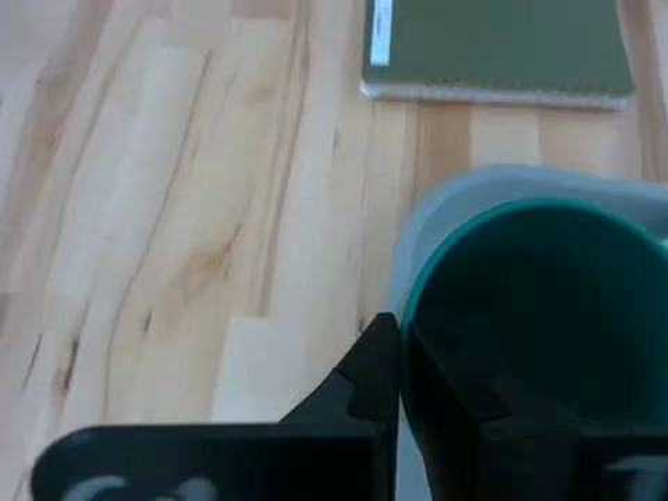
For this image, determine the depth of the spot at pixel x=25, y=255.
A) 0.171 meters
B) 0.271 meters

B)

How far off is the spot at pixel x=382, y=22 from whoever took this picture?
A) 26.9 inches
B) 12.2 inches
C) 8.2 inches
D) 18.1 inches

B)

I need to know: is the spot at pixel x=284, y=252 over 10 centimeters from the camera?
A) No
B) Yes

B)

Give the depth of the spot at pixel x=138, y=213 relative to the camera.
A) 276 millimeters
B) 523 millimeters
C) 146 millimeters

A)

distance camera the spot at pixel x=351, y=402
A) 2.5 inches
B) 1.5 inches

A)

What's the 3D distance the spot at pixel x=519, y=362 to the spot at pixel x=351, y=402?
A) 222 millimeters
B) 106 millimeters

B)

